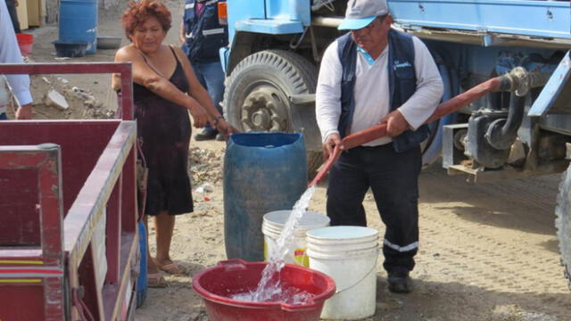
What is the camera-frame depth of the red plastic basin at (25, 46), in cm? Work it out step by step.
Opposite edges: (25, 33), (25, 56)
True span parallel to the image plane ≈ 29.2 cm
Apparent span = 56 - 33 = 23 px
Focal length ≈ 870 px
Distance = focal length * true span / apparent span = 870 * 29.2 / 23 = 1104.5 cm
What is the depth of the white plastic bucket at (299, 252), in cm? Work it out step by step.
Opposite edges: (261, 224), (329, 224)
True span parallel to the image plane ≈ 34.7 cm
Apparent span = 329 - 261 = 68 px
Distance = focal length * true span / apparent span = 870 * 34.7 / 68 = 444.0 cm
